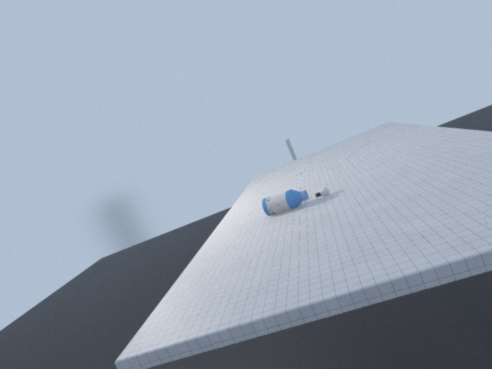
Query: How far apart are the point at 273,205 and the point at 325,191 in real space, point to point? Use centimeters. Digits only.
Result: 16
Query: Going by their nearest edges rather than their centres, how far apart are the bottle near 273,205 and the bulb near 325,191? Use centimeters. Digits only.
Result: 2
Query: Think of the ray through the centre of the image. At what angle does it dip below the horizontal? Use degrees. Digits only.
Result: 7
